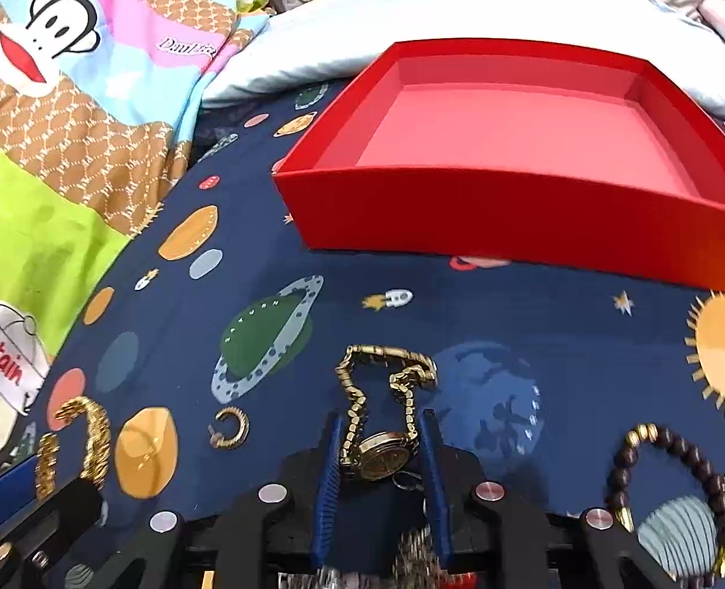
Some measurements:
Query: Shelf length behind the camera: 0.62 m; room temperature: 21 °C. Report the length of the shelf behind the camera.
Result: 0.62 m
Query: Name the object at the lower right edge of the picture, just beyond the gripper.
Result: A dark beaded bracelet
Query: the empty red tray at (527,217) further than 290 mm from cam
Result: nope
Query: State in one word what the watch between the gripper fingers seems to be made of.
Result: Metal
Query: Checking: how far is the gold watch at (382,451) from my camera right now? Answer in a sentence.
Result: The depth is 114 mm.
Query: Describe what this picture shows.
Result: A robot gripper is positioned around a gold watch on a dark blue space-themed cloth, with other jewelry scattered nearby and an empty red tray behind.
Query: The empty red tray at (527,217) to the gold watch at (382,451), how far? Tell me briefly.
Result: Estimated: 103 mm.
